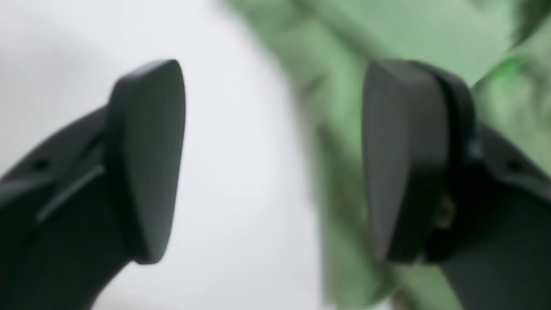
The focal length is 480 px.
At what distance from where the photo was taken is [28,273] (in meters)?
0.07

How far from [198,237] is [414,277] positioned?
0.11m

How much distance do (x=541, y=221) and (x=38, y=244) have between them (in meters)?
0.07

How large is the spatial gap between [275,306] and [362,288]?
44 mm

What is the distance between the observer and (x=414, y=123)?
0.275 feet

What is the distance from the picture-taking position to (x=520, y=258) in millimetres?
74

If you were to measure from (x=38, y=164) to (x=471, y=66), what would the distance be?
223 millimetres

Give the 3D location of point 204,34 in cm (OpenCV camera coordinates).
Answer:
(-3.5, -6.0, 23.5)

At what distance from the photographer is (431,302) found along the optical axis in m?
0.24

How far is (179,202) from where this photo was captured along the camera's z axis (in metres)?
0.23

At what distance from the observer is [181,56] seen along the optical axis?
0.23 meters

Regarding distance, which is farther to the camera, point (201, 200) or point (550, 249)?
point (201, 200)

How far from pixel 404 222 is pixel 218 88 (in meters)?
0.16

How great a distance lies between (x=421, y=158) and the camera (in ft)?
0.27

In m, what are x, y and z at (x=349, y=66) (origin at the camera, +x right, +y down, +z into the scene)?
(0.038, -0.046, 0.241)

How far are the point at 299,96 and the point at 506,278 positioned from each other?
17.2cm

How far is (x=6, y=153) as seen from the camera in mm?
222

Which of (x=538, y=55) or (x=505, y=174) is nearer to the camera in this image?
(x=505, y=174)

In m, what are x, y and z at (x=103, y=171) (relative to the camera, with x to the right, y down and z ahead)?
(-0.030, 0.003, 0.084)

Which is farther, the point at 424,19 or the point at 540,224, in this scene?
the point at 424,19

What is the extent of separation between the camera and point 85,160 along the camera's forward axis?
0.08 m
